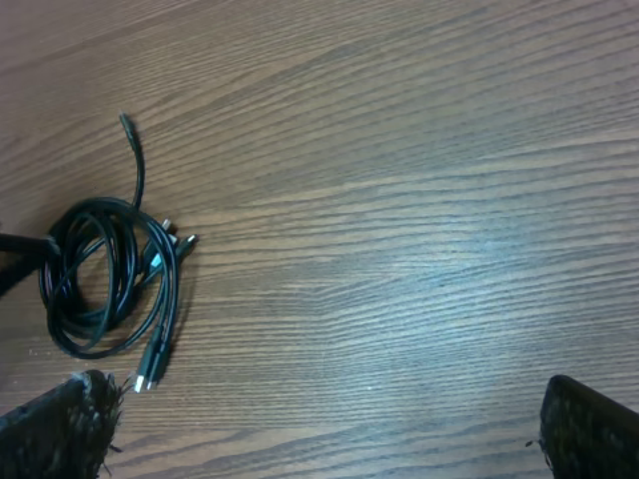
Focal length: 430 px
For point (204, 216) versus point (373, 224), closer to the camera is point (373, 224).
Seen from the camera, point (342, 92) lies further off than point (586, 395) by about 26 cm.
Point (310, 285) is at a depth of 31 cm.
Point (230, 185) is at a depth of 35 cm.
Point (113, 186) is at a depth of 39 cm.
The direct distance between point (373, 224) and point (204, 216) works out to 14 cm.
